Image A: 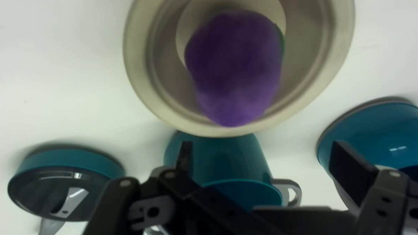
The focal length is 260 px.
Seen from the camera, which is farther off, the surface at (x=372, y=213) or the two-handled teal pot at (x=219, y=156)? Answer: two-handled teal pot at (x=219, y=156)
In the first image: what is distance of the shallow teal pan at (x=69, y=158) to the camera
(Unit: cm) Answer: 24.9
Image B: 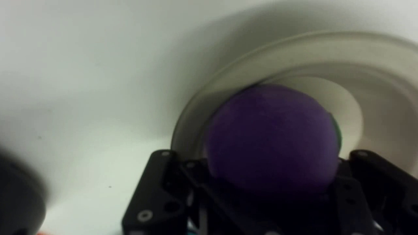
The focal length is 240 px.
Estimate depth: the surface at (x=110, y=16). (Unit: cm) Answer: 12.3
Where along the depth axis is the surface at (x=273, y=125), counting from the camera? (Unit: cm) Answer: 9.4
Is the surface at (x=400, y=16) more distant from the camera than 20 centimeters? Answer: No
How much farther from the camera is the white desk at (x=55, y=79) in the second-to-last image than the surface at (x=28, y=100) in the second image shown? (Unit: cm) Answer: 6.1
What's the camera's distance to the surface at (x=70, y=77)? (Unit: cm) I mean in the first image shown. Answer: 21.1
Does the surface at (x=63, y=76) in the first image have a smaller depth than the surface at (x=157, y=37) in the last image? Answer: No
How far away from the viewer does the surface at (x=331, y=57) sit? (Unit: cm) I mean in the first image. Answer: 18.6
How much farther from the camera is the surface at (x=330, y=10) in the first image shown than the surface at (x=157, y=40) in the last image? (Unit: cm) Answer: 3.6
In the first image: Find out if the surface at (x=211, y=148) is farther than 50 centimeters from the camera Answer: No
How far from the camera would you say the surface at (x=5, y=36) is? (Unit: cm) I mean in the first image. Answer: 18.4
